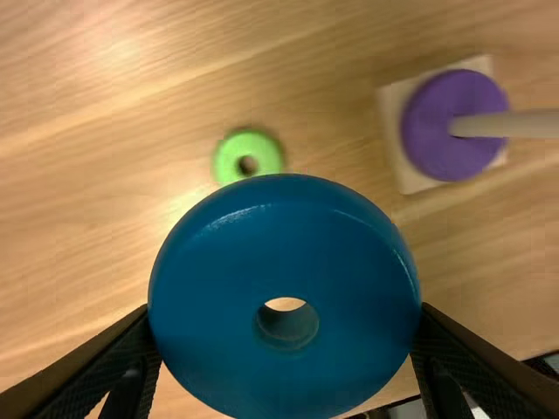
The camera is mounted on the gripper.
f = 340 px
Euclidean the point at x=537, y=345–the point at x=460, y=380 (centimetres):
36
less depth (the point at x=460, y=380 vs the point at x=537, y=345):
point at x=460, y=380
real distance the point at x=312, y=65 to the point at x=335, y=257 (centimetres):
22
